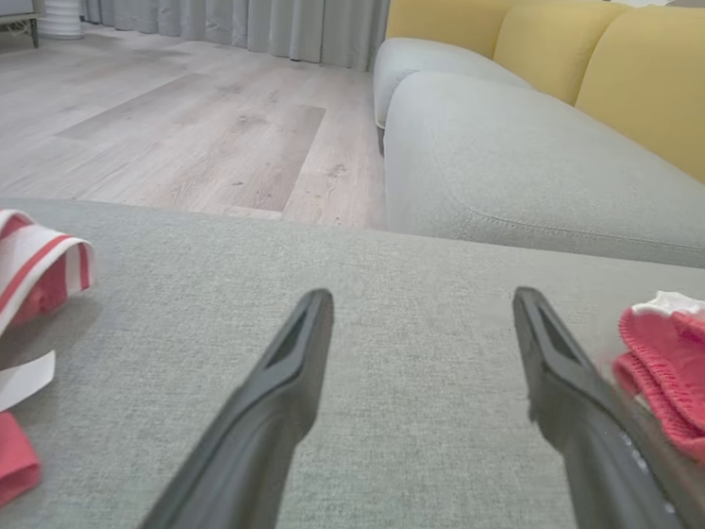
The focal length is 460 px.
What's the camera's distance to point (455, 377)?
0.223 m

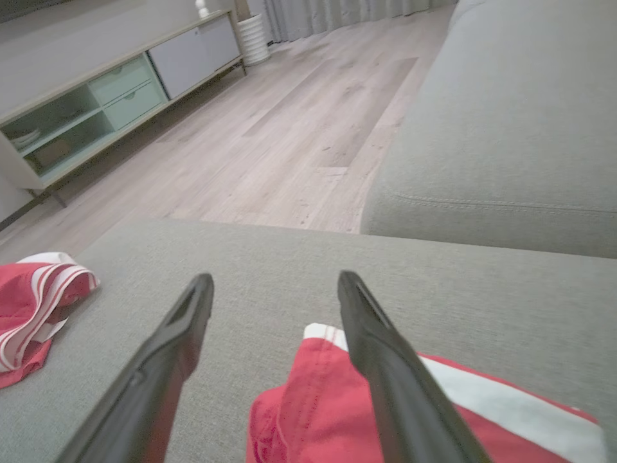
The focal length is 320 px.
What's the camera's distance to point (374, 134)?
1.361 m

